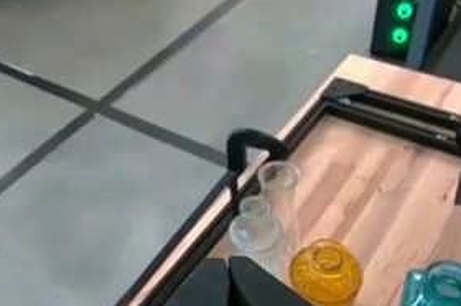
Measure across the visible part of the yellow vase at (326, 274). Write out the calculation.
Physical size ≈ 7.0 cm
Opposite edges: (302, 250), (353, 301)
Apparent size = √((353 - 302)² + (301 - 250)²) = 72 px
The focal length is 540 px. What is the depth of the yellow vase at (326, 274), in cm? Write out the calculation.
Depth = focal length · physical size / apparent size = 540 · 7.0 / 72 = 52.5 cm
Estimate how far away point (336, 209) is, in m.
0.762
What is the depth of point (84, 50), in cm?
285.9
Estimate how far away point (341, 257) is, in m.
0.532
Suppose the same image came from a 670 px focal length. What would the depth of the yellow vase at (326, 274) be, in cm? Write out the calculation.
Depth = focal length · physical size / apparent size = 670 · 7.0 / 72 = 65.1 cm
